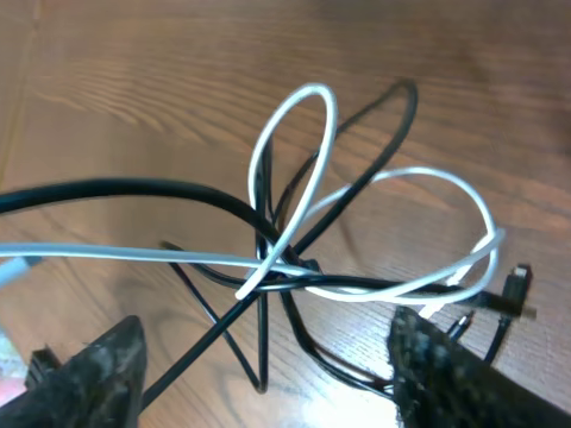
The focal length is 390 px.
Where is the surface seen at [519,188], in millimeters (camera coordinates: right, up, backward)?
(148, 16, -255)

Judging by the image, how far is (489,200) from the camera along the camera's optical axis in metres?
0.26

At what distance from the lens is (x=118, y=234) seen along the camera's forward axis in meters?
0.50

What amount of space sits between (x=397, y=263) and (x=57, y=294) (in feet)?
1.78

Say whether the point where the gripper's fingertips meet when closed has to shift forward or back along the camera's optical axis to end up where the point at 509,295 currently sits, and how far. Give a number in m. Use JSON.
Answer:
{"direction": "forward", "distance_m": 0.157}

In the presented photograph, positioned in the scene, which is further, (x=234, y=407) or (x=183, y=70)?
(x=183, y=70)

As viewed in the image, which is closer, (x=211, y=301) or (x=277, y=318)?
(x=277, y=318)

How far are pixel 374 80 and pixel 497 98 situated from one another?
0.301 feet

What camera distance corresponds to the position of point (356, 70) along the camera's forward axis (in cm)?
32.7

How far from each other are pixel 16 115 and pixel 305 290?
76.1 centimetres

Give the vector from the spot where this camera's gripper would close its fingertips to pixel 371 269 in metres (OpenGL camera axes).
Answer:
(0.073, -0.008, -0.209)

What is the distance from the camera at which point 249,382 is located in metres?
0.36

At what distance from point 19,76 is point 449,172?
0.84 meters

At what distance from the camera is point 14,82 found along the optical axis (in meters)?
0.74

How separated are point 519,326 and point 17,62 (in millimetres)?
921

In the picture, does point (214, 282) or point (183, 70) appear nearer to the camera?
point (214, 282)

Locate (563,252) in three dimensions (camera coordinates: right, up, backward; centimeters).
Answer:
(16.4, -2.3, -23.9)

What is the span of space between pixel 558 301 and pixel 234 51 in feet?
1.17

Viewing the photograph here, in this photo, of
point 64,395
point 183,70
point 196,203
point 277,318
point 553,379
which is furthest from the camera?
point 183,70

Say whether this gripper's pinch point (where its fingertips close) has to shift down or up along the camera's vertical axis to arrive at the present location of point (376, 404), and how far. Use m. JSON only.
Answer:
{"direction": "down", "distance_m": 0.108}

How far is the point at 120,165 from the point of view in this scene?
1.687 ft

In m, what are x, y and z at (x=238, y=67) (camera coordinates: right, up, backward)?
(-0.050, 0.156, -0.405)

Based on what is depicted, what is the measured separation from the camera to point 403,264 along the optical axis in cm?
29.1

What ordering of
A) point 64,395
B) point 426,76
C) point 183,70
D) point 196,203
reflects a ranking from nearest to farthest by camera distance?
point 64,395, point 426,76, point 196,203, point 183,70

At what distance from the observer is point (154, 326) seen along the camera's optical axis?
445 mm

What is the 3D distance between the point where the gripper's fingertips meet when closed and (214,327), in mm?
292

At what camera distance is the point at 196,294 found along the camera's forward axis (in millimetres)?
408
